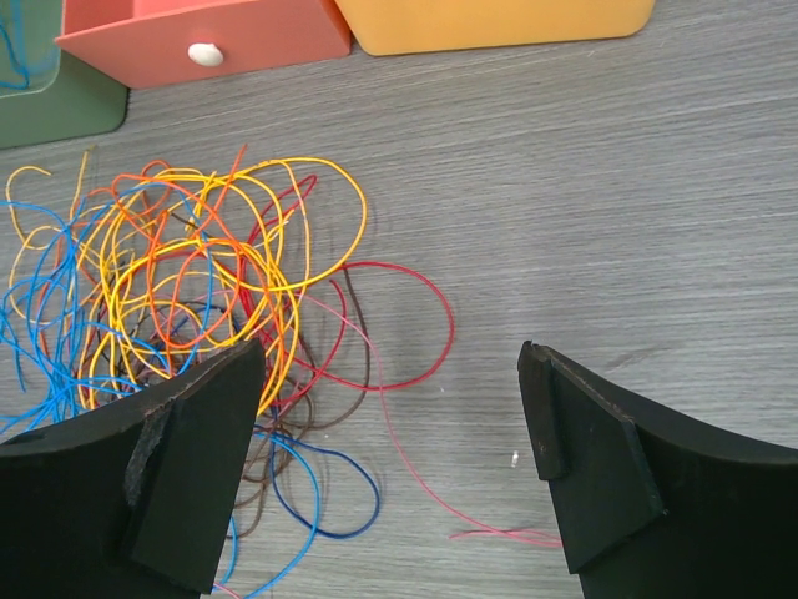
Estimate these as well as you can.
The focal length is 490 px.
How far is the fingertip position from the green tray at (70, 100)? Distance is 32.8 centimetres.
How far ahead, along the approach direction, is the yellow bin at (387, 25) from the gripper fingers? About 23.0 centimetres along the axis.
